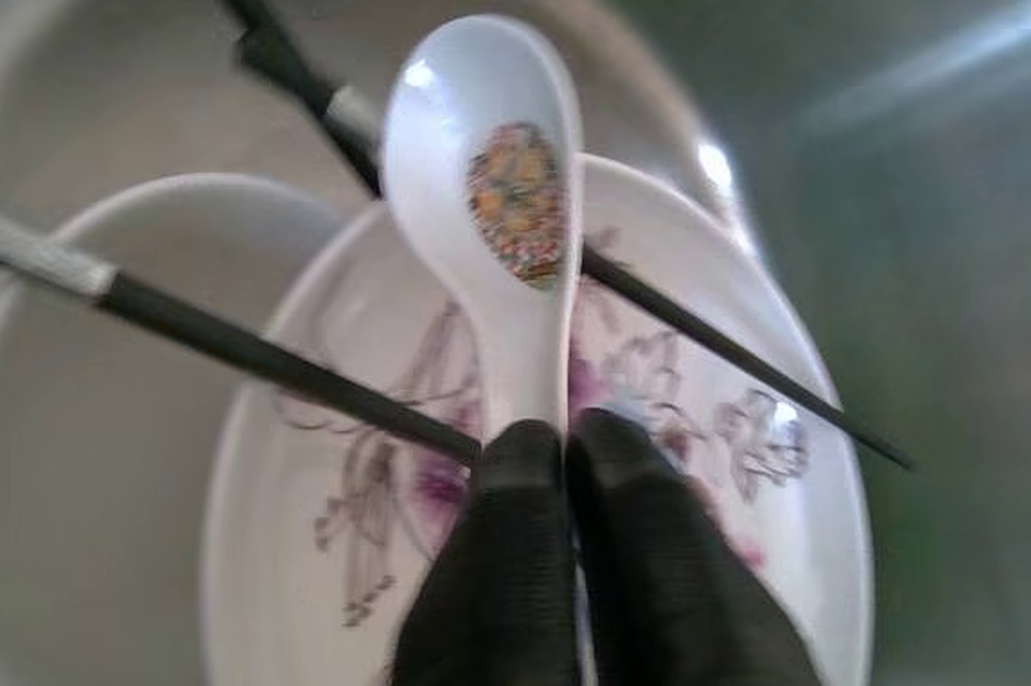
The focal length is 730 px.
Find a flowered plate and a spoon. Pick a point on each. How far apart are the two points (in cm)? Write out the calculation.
Flowered plate: pixel (329, 510), depth ~ 15.0 cm
Spoon: pixel (482, 133), depth ~ 14.3 cm
Difference in the image plane ~ 8.2 cm
Depth difference = 15.0 - 14.3 = 0.7 cm
Total distance = sqrt(difference in the image plane**2 + depth difference**2) = sqrt(8.2**2 + 0.7**2) = 8.2 cm
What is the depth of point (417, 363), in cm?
16.8
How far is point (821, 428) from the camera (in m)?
0.245
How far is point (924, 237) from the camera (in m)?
0.256
